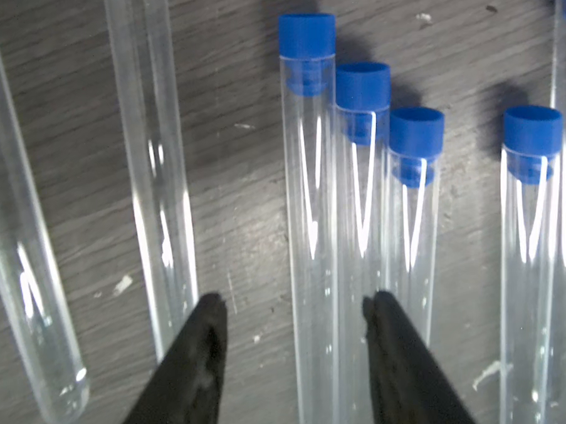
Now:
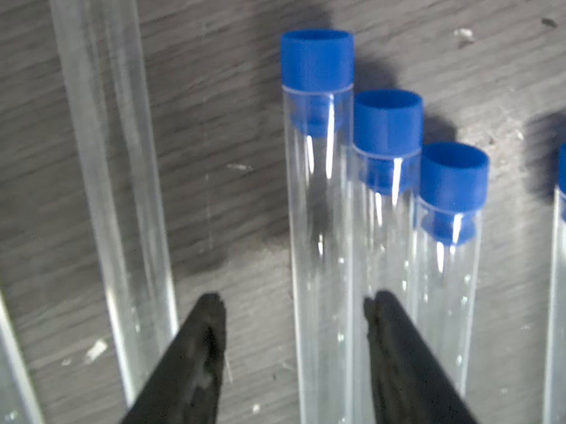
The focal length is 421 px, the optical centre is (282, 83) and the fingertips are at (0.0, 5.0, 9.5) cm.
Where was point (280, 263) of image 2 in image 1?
[277, 207]
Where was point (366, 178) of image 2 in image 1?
[346, 131]
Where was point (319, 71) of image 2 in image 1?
[309, 42]
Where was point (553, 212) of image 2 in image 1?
[501, 166]
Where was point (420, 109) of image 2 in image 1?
[388, 73]
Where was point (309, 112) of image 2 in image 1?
[300, 75]
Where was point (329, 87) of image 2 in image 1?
[316, 54]
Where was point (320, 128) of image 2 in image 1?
[309, 88]
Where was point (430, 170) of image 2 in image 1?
[398, 123]
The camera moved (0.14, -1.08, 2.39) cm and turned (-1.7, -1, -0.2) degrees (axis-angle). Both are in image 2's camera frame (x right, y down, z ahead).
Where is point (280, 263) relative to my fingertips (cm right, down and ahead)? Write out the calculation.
Same point in image 1: (277, 207)
Lens distortion: small
With the camera's turn undone = (277, 207) rotated by (1.7, 1, 0.2) degrees = (284, 194)
Parallax in y = 194 - 263 = -69 px
Pixels from centre = 194 - 83 = 111 px
Depth = (focal length * move down - pixels from centre * move ahead) / parallax = (421 * (-1.08) - 111 * 2.39) / (-69) = (-454.68 - 265.29) / (-69) = -719.97 / (-69) = 10.4 cm
Right of the camera ~ -0.1 cm
Down from the camera ~ 4.2 cm
Offset = (right, down, depth) - fingertips = (-0.1, 4.2, 10.4) - (0.0, 5.0, 9.5) = (-0.1, -0.8, 0.9) cm
If I closed now, would that point be between the fingertips? maybe
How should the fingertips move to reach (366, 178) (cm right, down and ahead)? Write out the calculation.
Same point in image 1: (346, 131)
Lens distortion: small
With the camera's turn undone = (346, 131) rotated by (1.7, 1, 0.2) degrees = (353, 119)
Parallax in y = 119 - 178 = -59 px
Pixels from centre = 119 - 83 = 36 px
Depth = (focal length * move down - pixels from centre * move ahead) / parallax = (421 * (-1.08) - 36 * 2.39) / (-59) = (-454.68 - 86.04) / (-59) = -540.72 / (-59) = 9.2 cm
Right of the camera ~ 1.8 cm
Down from the camera ~ 1.9 cm
Offset = (right, down, depth) - fingertips = (1.8, 1.9, 9.2) - (0.0, 5.0, 9.5) = (1.8, -3.1, -0.3) cm
If I closed now, would that point be between the fingertips? no
